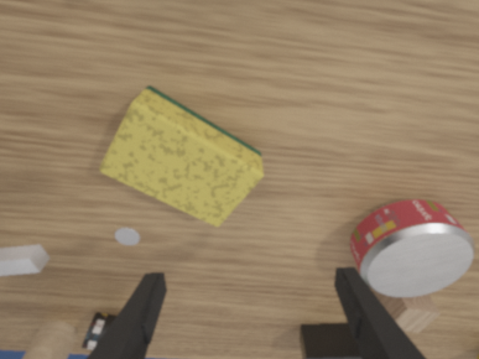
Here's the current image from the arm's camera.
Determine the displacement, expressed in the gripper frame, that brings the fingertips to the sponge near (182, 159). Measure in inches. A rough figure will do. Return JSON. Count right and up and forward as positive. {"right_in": -2, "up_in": 2, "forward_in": 2}
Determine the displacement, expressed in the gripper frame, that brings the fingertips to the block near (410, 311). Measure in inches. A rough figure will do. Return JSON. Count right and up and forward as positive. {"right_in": 6, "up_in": -5, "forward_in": 3}
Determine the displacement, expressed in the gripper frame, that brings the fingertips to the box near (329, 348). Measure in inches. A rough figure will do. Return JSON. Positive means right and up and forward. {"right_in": 3, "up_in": -8, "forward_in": 4}
